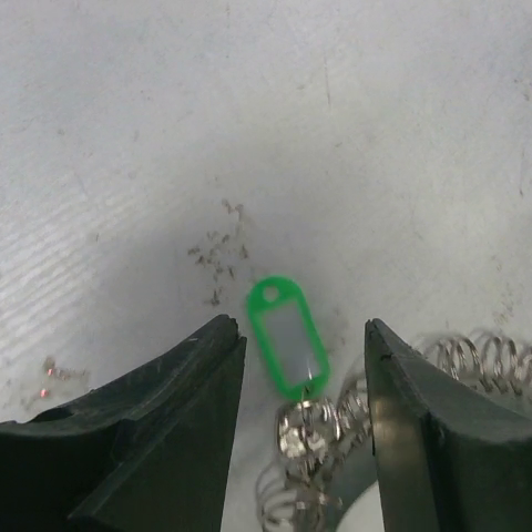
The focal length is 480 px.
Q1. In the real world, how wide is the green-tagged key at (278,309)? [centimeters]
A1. The green-tagged key at (278,309): about 2.2 cm.

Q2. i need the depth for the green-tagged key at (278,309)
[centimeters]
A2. The depth is 18.0 cm.

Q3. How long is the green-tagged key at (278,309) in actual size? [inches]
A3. 1.9 in or so.

